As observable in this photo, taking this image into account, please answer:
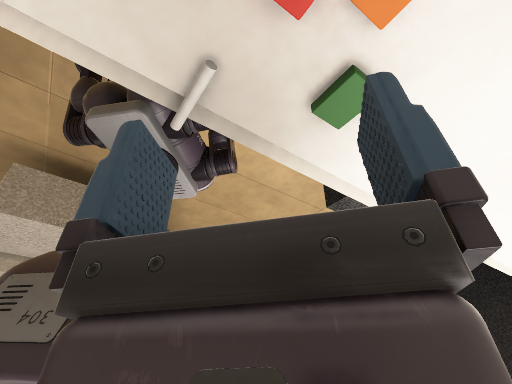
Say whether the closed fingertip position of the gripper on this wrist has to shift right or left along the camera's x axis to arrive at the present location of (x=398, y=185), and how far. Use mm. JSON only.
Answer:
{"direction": "right", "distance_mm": 46}

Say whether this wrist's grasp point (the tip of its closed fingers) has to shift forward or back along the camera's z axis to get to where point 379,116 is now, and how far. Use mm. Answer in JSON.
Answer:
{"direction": "back", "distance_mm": 32}

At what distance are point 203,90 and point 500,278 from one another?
145.3 centimetres

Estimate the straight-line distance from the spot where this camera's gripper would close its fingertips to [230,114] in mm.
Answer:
291

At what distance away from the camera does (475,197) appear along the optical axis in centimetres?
6.7

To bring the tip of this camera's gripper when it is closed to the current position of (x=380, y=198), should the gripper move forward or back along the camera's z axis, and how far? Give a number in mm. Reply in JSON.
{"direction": "back", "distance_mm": 19}

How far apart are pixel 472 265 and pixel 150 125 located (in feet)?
2.617

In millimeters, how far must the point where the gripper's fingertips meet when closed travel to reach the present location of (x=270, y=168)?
1715

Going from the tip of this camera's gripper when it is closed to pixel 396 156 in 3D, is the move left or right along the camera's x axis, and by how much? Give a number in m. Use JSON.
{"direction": "right", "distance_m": 0.044}

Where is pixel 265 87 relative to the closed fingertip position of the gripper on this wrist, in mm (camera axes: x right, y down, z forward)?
(13, -111, 237)

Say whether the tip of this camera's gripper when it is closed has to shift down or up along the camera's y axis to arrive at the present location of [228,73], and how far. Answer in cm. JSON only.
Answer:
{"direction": "up", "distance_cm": 12.3}

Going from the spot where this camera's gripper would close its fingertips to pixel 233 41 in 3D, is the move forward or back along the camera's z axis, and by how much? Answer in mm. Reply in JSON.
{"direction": "forward", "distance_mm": 189}

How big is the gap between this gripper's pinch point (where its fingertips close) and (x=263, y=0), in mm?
229

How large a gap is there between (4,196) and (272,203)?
163.9 centimetres

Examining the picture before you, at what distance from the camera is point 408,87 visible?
0.361m

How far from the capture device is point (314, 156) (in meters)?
0.475

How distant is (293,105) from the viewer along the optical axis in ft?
1.274

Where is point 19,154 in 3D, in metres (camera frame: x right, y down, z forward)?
(-1.535, -0.243, 1.777)

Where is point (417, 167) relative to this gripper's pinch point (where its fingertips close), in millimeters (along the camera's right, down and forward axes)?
(46, 21, -51)

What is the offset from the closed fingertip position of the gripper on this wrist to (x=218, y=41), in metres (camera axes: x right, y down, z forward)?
(-0.043, -0.146, 0.189)
